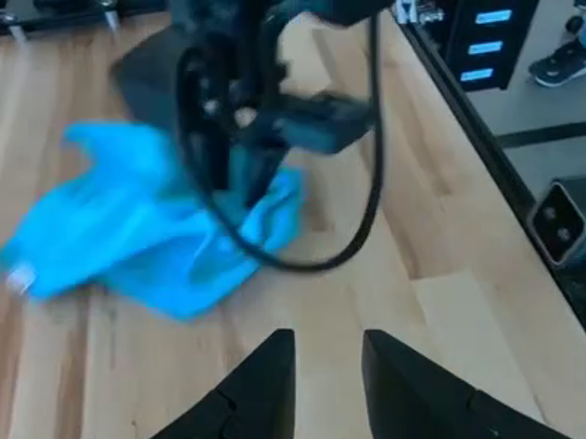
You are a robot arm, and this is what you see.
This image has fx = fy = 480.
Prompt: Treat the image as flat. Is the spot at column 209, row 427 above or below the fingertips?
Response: below

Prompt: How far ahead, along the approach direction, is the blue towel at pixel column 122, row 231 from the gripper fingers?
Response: 0.208 meters

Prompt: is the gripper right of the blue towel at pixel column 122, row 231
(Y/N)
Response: Y

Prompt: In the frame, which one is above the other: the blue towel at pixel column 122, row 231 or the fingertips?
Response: the blue towel at pixel column 122, row 231

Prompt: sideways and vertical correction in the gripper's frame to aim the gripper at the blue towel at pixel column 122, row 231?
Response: left: 0.123 meters, down: 0.028 meters

